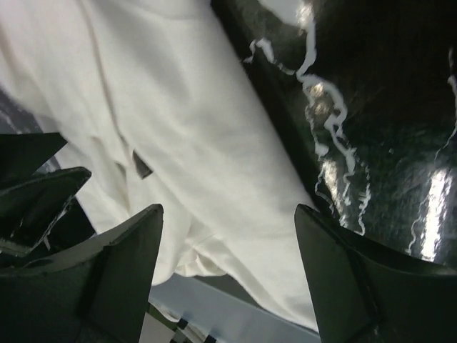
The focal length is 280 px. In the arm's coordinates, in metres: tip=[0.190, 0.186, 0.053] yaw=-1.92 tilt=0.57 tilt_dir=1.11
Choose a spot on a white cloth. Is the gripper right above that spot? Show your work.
White cloth: at (143, 76)
Spot straight below the gripper: (250, 183)
Error right in the image: about -0.069 m
Error up in the image: about 0.048 m
Image right, in the arm's axes = (cos(yaw), sin(yaw)) = (cos(-1.92), sin(-1.92)) = (-0.342, -0.940)
Image up, in the arm's axes = (-sin(yaw), cos(yaw)) = (0.940, -0.342)
Move = error right * image right + error up * image up = -0.069 * (-0.342, -0.940) + 0.048 * (0.940, -0.342) = (0.069, 0.048) m
Target = tip + move = (0.190, 0.186) + (0.069, 0.048) = (0.259, 0.234) m
Length of the move = sqrt(0.069^2 + 0.048^2) = 0.084 m
Lined up (within 0.02 m)? 0.084 >= 0.02, so no
